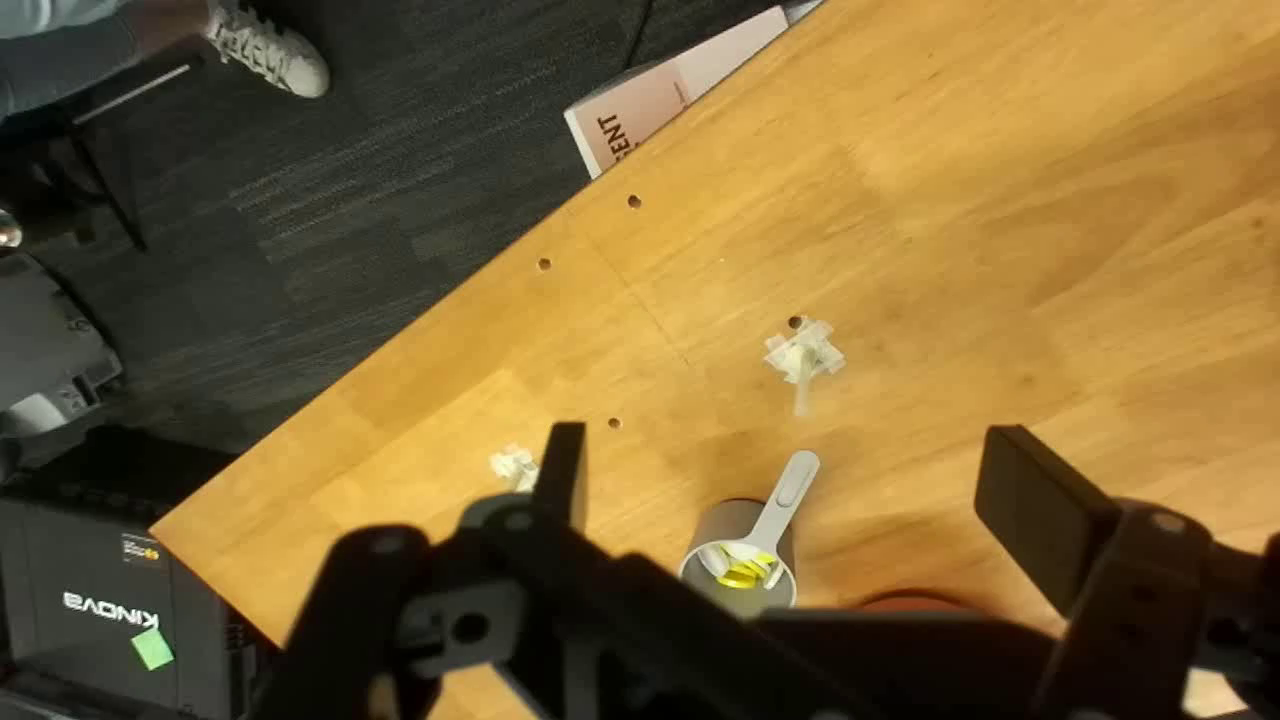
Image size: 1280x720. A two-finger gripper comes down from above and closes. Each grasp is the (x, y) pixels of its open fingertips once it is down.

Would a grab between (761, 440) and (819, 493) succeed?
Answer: Yes

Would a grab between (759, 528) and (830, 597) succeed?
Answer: No

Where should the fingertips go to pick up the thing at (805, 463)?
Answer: [[740, 464], [817, 516]]

